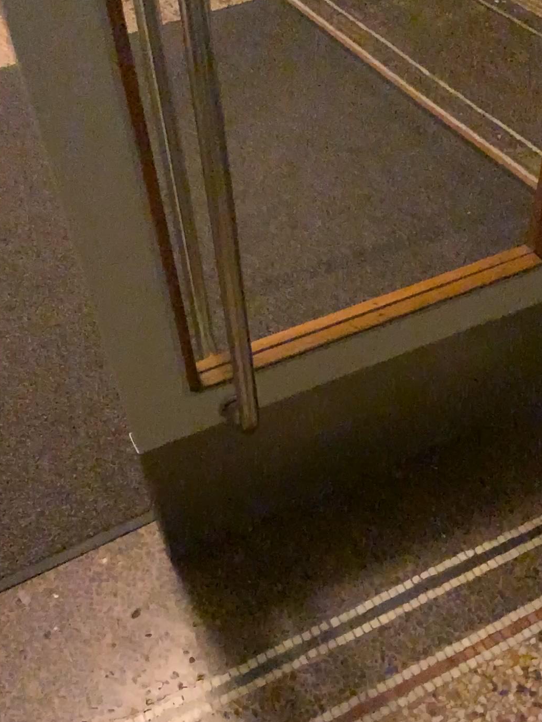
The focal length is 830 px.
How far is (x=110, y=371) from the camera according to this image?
1.15 metres

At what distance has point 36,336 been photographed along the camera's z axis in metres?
1.96

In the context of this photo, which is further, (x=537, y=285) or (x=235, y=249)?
(x=537, y=285)

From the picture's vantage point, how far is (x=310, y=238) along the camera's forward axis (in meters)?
2.14

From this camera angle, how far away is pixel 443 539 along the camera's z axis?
1.51 m

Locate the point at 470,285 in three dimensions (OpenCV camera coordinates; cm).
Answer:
(33, -13, 137)

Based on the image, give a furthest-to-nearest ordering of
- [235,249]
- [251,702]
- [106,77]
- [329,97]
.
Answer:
[329,97]
[251,702]
[235,249]
[106,77]

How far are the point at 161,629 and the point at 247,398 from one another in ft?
1.62

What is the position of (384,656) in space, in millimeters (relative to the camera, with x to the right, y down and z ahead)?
(187, 486, 1364)

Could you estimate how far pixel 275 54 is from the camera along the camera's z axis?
2.90 meters

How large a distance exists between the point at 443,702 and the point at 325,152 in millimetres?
1607

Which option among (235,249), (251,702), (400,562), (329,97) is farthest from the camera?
(329,97)

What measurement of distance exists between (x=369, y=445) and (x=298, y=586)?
28 centimetres

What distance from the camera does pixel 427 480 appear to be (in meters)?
1.60

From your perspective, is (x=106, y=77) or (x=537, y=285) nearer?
(x=106, y=77)

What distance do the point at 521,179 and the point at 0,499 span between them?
1550 mm

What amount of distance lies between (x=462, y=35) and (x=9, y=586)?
2.38m

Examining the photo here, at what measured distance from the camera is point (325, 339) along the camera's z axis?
4.34ft

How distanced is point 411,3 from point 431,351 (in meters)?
2.16

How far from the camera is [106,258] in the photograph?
1017mm

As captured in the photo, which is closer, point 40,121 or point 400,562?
point 40,121

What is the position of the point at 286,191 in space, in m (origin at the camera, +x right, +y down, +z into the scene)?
(0.04, -0.47, 2.30)

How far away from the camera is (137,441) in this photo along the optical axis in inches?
49.9
